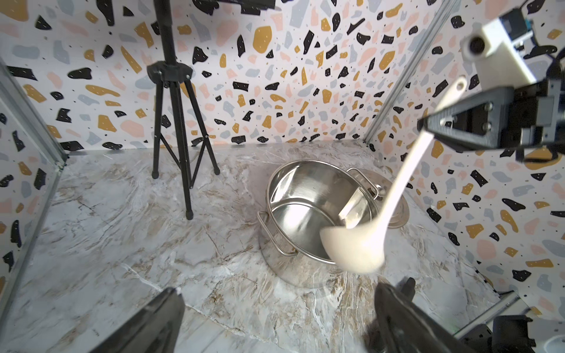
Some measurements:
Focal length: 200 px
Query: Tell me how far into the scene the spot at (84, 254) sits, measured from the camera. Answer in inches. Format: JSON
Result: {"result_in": 16.4}
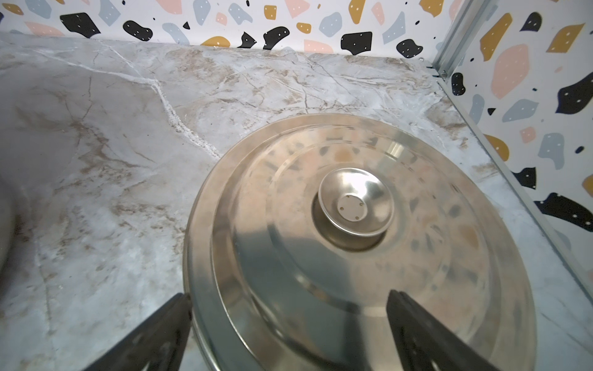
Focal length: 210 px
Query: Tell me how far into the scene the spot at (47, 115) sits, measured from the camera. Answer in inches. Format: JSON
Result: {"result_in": 9.3}
